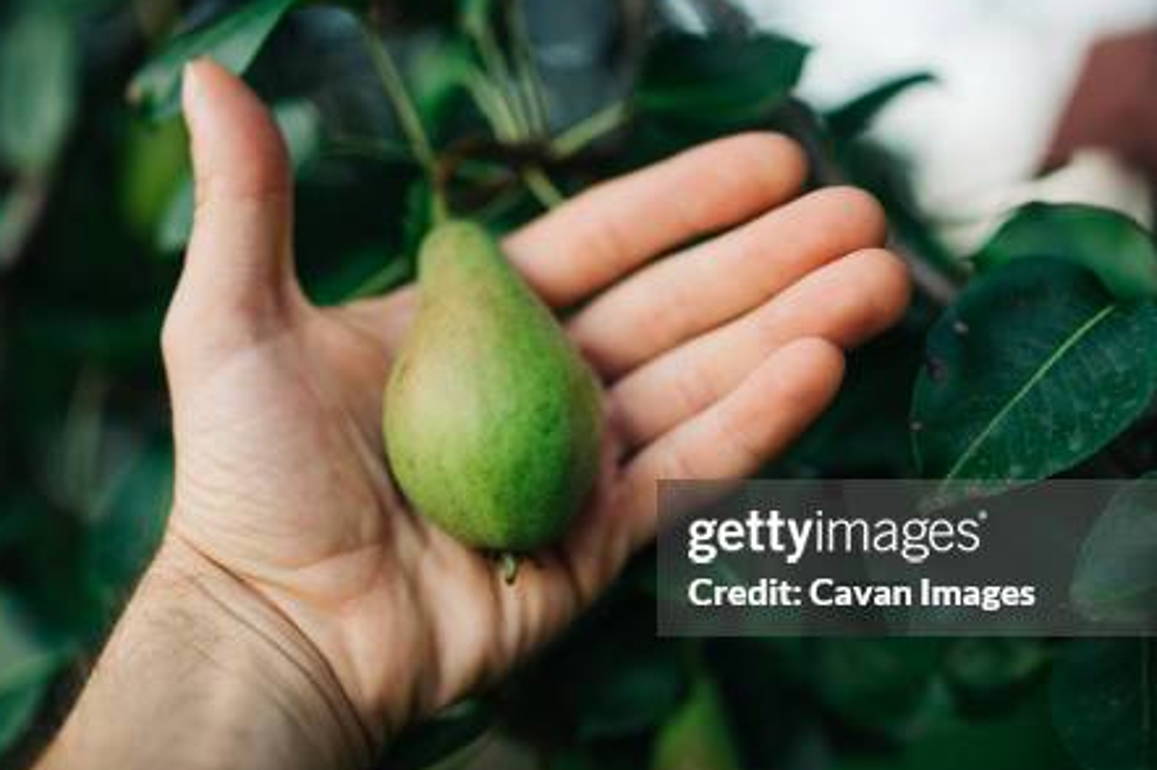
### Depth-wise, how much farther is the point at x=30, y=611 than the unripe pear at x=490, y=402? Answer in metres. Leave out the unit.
0.152

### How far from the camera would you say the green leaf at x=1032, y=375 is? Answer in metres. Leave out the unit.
0.403

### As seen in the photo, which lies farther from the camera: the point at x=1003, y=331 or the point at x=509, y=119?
point at x=509, y=119

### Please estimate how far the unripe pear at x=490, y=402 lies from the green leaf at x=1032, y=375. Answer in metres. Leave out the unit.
0.121

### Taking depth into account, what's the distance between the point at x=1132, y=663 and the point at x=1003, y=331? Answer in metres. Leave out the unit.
0.080

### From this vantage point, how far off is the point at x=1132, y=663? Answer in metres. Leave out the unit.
0.409

